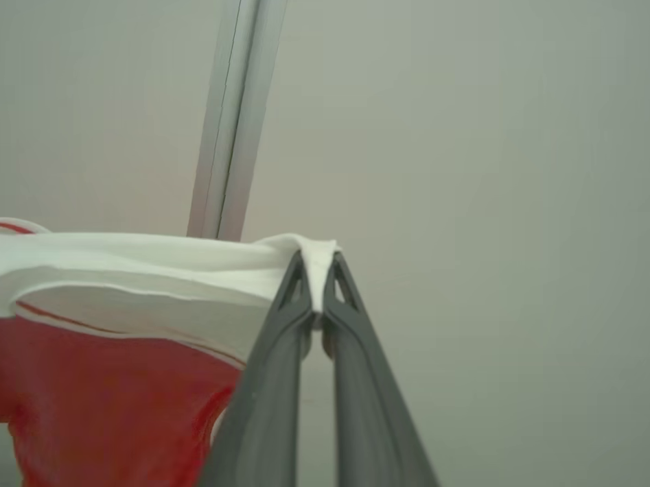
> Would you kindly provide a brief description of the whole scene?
A grey two-fingered gripper pinches the edge of a white and red item that appears to be fabric, which extends towards the left side of the view. Behind it is a plain, pale surface with a slanted metallic strip running down from the top.
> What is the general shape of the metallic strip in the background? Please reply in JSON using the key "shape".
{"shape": "long, straight and narrow"}
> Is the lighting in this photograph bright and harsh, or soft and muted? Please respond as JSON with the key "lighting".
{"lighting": "soft and muted"}
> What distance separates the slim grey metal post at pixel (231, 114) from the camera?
Approximately 16.5 inches.
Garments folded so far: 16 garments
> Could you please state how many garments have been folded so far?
So far, 16 garments have been folded.
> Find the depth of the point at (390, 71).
Approximately 15.6 inches.
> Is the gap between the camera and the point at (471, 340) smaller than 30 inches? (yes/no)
Yes.
